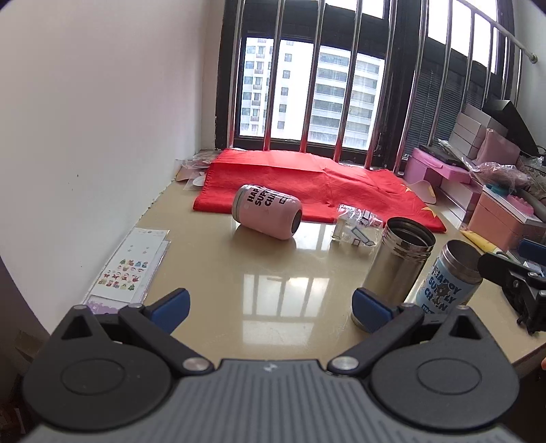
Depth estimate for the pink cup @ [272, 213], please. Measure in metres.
0.439 m
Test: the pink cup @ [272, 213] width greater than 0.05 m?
yes
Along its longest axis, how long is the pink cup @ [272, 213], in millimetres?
128 mm
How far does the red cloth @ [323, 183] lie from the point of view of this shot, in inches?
26.0 in
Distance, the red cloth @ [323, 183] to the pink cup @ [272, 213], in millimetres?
274 mm
